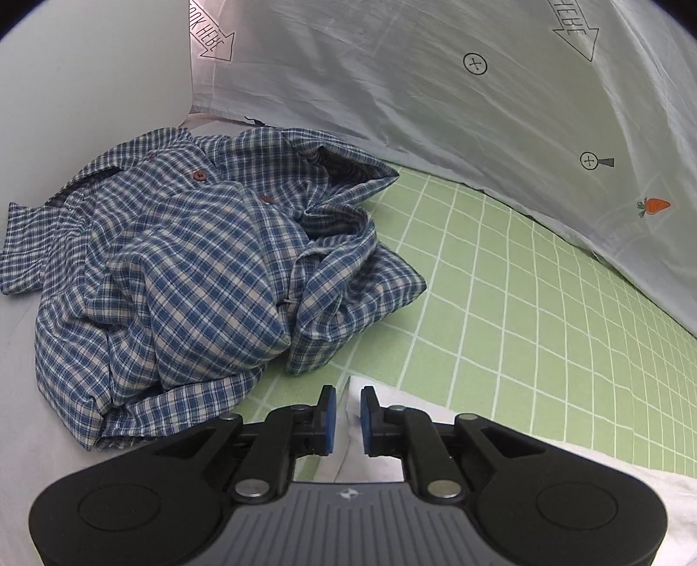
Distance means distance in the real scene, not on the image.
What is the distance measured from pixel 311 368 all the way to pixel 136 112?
0.42 metres

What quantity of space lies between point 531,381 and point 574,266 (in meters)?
0.21

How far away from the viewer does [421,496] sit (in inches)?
2.27

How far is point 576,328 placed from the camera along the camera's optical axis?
283mm

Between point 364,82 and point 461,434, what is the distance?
1.399 feet

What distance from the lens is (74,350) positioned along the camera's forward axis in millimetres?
154

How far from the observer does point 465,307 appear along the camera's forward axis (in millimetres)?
270

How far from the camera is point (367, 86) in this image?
1.136 ft

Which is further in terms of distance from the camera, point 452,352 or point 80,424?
point 452,352

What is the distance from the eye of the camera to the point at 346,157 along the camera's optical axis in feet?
0.87

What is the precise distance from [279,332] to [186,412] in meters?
0.07

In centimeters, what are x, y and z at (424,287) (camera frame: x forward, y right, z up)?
(22.0, 5.3, 2.0)

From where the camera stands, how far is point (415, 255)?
293mm

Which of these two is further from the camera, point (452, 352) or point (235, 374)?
point (452, 352)

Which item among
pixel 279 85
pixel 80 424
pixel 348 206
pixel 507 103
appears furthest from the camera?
pixel 279 85

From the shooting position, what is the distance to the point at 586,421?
0.22m

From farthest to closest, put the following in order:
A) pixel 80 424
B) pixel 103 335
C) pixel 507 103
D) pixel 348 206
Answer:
1. pixel 507 103
2. pixel 348 206
3. pixel 103 335
4. pixel 80 424

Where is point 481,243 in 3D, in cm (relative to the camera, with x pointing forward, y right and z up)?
(32.5, 14.5, 7.9)

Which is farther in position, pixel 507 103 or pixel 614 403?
pixel 507 103

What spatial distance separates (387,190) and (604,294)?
0.32 metres

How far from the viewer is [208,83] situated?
1.262 ft

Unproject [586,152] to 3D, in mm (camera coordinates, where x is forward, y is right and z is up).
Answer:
(290, 305, 210)

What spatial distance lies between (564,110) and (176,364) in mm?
457
